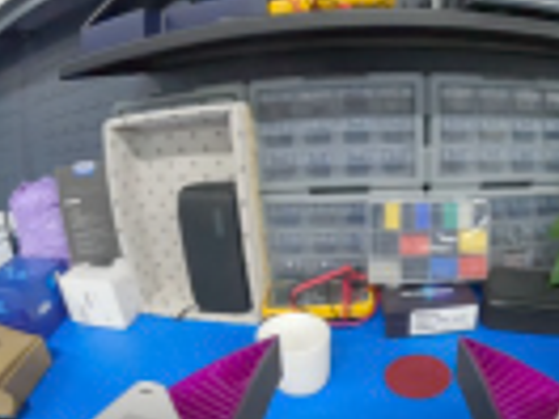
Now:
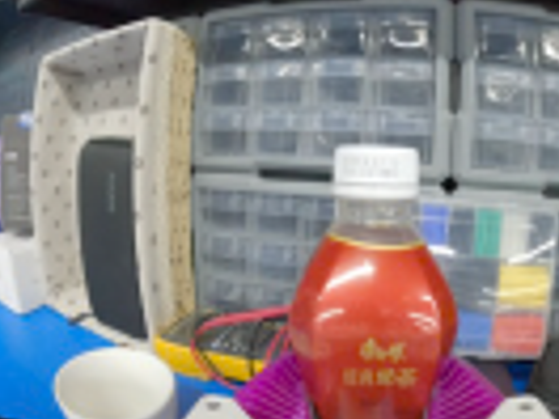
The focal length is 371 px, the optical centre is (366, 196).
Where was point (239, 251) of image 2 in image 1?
[298, 241]
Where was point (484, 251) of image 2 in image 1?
[450, 225]
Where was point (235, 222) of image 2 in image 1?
[292, 223]
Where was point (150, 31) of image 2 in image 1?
[233, 114]
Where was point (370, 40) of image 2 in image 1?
[374, 106]
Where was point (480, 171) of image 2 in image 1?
[443, 178]
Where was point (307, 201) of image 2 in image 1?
[343, 206]
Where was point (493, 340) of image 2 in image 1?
[459, 272]
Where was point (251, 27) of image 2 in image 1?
[291, 96]
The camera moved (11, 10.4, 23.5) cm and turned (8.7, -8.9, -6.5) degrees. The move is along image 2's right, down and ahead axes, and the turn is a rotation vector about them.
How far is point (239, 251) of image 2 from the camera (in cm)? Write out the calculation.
Same point in image 1: (298, 241)
Lens distortion: too large to triangulate
Estimated depth ≈ 39.4 cm
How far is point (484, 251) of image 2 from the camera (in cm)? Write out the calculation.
Same point in image 1: (450, 225)
Lens distortion: small
With the camera's turn undone = (450, 225) rotated by (-8.7, 8.9, 6.5) degrees = (509, 299)
Shift in y = 299 - 251 = 48 px
Pixels from centre = 299 - 196 = 103 px
Depth = (focal length * move down - pixels from centre * move ahead) / shift = (371 * 10.4 - 103 * 23.5) / 48 = (3858.4 - 2420.5) / 48 = 1437.9 / 48 = 30.0 cm
